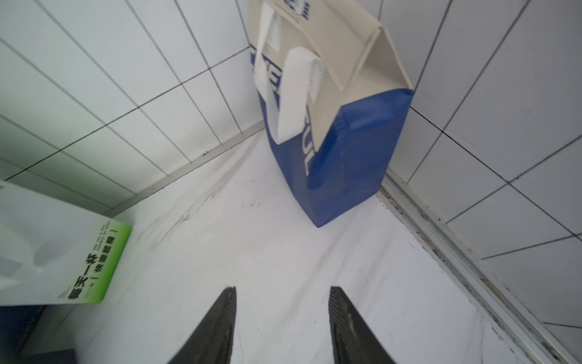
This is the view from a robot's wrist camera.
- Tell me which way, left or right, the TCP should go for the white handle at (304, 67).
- Hmm, right.
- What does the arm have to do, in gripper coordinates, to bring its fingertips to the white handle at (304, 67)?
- Shift 1.4 cm to the right, 9.1 cm up and 11.1 cm forward.
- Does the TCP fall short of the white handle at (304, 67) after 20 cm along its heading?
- no
